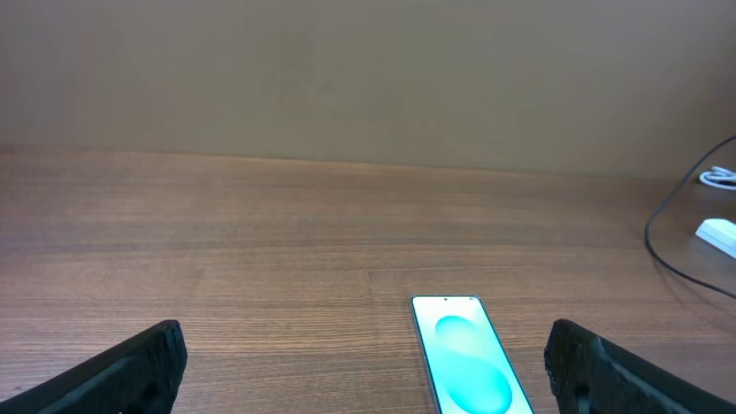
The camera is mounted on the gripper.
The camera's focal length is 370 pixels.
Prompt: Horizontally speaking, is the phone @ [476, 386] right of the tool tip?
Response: Yes

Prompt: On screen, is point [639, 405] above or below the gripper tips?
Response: Below

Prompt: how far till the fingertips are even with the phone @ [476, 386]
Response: 0.123 metres

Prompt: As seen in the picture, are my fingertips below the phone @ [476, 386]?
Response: No

